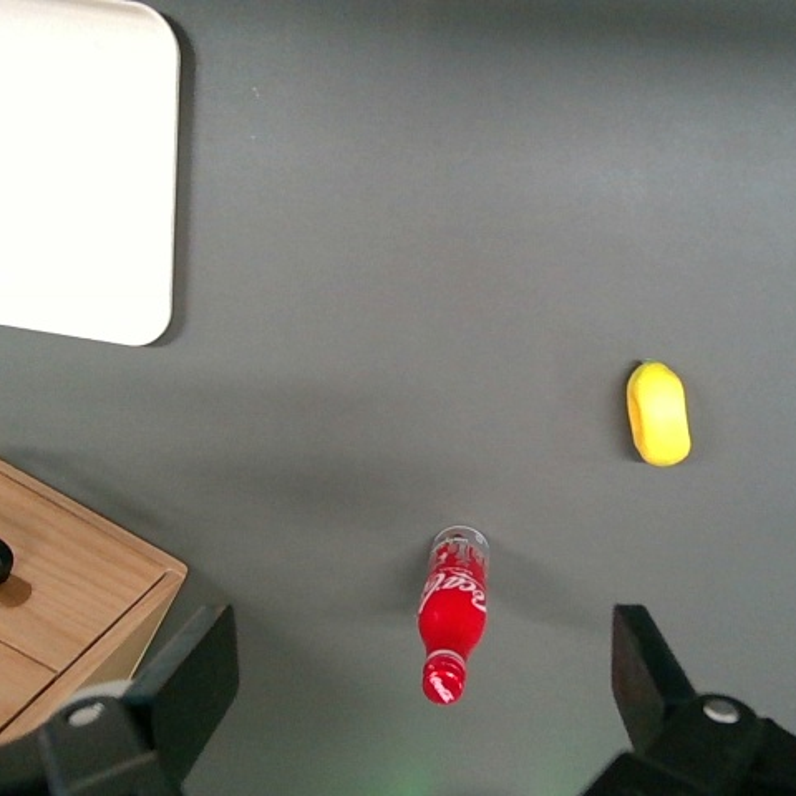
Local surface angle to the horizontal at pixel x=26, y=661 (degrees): 90°
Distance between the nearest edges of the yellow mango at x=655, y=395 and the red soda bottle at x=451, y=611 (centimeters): 16cm
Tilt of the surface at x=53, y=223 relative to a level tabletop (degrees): 0°
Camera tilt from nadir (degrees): 17°
